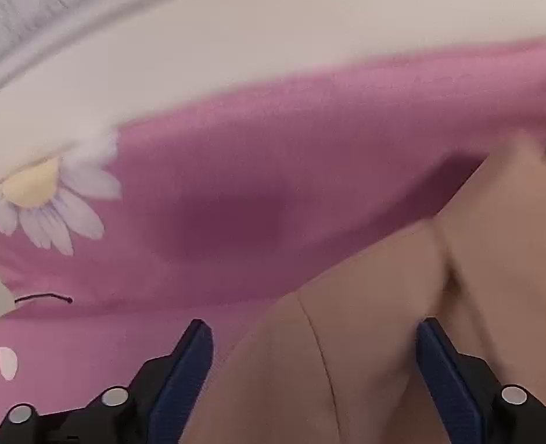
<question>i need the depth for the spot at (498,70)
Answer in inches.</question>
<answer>6.2</answer>
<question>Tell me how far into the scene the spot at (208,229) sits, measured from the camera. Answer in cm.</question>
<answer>23.5</answer>
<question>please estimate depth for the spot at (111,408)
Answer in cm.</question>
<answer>7.1</answer>
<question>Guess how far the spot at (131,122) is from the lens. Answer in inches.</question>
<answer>8.1</answer>
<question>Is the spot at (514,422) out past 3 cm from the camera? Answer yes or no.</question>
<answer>yes</answer>
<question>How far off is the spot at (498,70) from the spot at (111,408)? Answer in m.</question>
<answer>0.225</answer>
